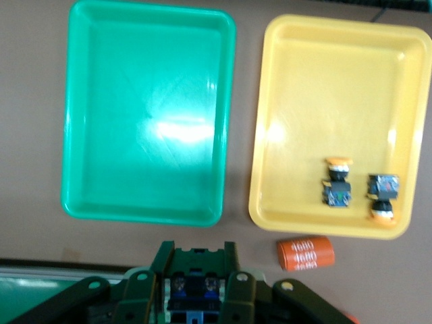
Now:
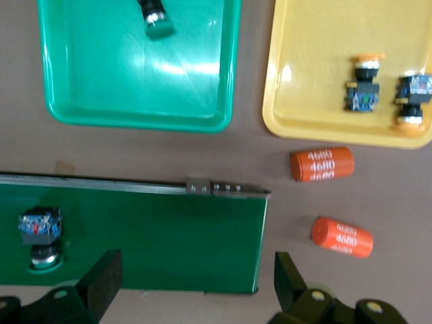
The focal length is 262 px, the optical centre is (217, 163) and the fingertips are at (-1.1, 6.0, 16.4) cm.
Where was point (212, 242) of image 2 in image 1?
out of view
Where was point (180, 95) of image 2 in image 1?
[177, 191]
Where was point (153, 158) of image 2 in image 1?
[152, 248]
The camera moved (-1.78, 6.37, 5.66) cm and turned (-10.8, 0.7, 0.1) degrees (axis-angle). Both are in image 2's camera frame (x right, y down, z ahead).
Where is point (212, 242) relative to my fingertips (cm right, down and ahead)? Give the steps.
In image 1: out of view, so can't triangulate
Estimated depth ≈ 36.2 cm
Right of the camera = (x − centre x) × depth ÷ focal length = (212 − 217) × 36.2 ÷ 262 = -0.7 cm
Down from the camera = (y − centre y) × depth ÷ focal length = (242 − 163) × 36.2 ÷ 262 = 10.9 cm
From the fingertips = (right, down, depth) − fingertips = (-0.7, 10.9, 36.2) − (-1.1, 6.0, 16.4) = (0.4, 4.9, 19.8) cm
Between the fingers? no
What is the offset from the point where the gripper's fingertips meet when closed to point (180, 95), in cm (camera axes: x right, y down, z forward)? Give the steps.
In image 1: (177, 191)
Lens distortion: small
Without the rotation = (177, 191) rotated by (10.8, -0.7, -0.1) degrees = (174, 142)
Disparity in y = 142 − 95 = 47 px
Pixels from centre = 142 − 163 = -21 px
Depth = (focal length × move down − pixels from centre × move ahead) ÷ disparity = (262 × 6.37 − (-21) × 5.66) ÷ 47 = (1668.94 − (-118.86)) ÷ 47 = 1787.8 ÷ 47 = 38.0 cm
Right of the camera = (x − centre x) × depth ÷ focal length = (180 − 217) × 38.0 ÷ 262 = -5.4 cm
Down from the camera = (y − centre y) × depth ÷ focal length = (95 − 163) × 38.0 ÷ 262 = -9.9 cm
From the fingertips = (right, down, depth) − fingertips = (-5.4, -9.9, 38.0) − (-1.1, 6.0, 16.4) = (-4.3, -15.9, 21.6) cm
Between the fingers? no
